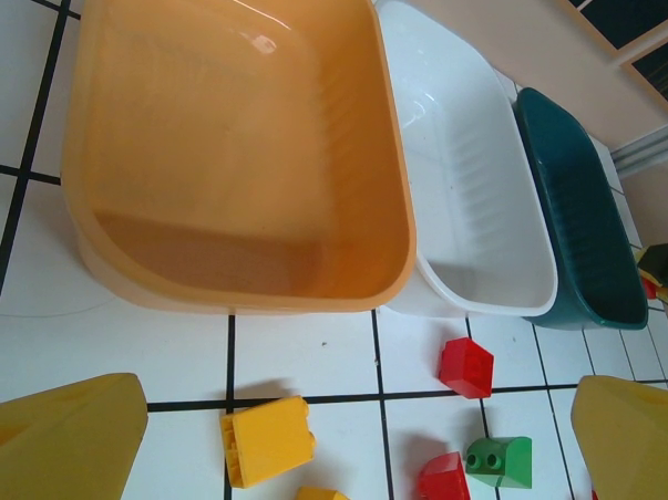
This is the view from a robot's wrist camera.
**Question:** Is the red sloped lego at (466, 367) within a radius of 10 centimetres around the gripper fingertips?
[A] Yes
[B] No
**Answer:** B

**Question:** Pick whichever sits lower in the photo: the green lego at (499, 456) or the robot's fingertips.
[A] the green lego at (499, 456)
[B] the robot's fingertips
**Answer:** A

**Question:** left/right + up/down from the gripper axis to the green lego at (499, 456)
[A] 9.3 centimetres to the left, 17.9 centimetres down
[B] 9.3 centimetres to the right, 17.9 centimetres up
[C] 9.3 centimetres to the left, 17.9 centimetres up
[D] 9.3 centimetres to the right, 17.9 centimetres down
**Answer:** D

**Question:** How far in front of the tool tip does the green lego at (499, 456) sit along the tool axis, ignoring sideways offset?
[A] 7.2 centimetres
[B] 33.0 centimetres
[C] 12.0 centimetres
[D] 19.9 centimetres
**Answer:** C

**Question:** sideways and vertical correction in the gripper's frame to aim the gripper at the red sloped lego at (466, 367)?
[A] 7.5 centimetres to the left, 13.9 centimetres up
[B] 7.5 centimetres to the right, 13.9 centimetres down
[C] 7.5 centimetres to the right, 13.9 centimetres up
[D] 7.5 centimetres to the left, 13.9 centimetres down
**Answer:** B

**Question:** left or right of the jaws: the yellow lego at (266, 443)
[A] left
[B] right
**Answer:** A

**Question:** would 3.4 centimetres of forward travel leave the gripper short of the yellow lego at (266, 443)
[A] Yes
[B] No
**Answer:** A

